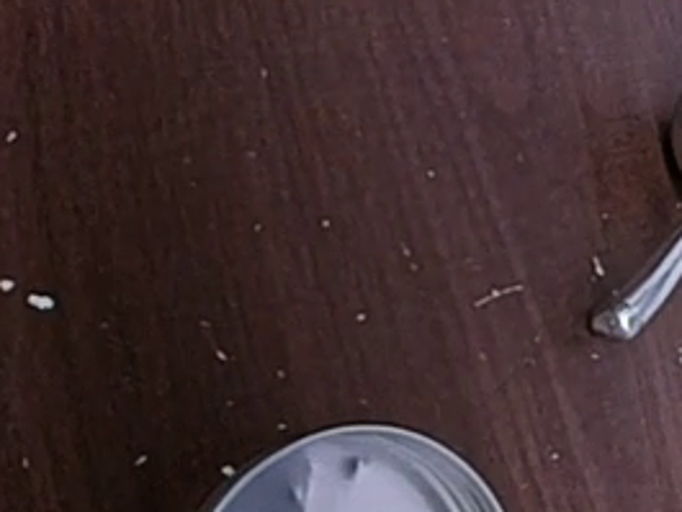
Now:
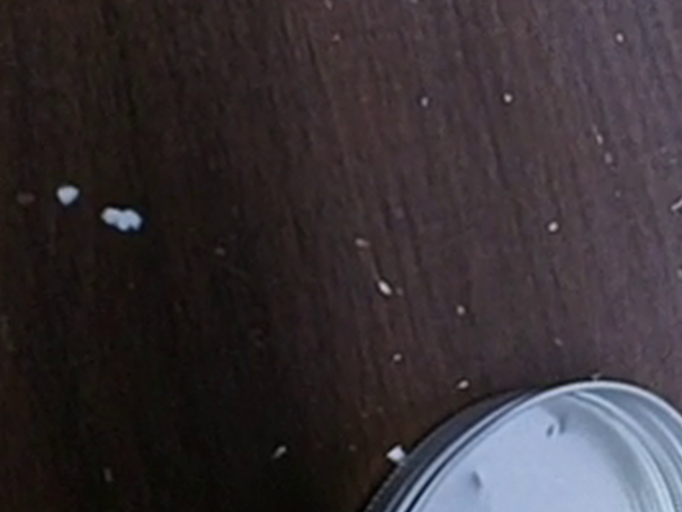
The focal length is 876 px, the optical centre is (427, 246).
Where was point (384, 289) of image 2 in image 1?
[221, 356]
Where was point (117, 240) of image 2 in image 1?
[36, 315]
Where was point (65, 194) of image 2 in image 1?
[5, 284]
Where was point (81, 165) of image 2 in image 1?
[15, 267]
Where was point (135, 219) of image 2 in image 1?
[49, 302]
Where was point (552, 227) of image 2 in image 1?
[360, 317]
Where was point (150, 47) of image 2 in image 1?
[62, 192]
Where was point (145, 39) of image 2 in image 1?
[59, 187]
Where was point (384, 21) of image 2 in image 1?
[228, 171]
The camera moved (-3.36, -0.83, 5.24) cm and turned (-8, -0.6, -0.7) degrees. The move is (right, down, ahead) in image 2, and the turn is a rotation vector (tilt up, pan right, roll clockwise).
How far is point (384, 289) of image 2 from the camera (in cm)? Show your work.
Match in image 1: (221, 356)
Lens distortion: small
Corrected for the turn = (221, 356) rotated by (8, 0.6, 0.7) degrees = (232, 231)
Disparity in x = 232 - 384 = -152 px
Pixels from centre = 232 - 427 = -195 px
Depth = (focal length × move right - pixels from centre × move ahead) / disparity = (876 × (-3.36) - (-195) × 5.24) / (-152) = (-2943.36 - (-1021.8)) / (-152) = -1921.56 / (-152) = 12.6 cm
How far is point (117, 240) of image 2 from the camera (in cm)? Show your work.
Match in image 1: (36, 315)
Lens distortion: too large to triangulate
Depth by eye ≈ 9.7 cm
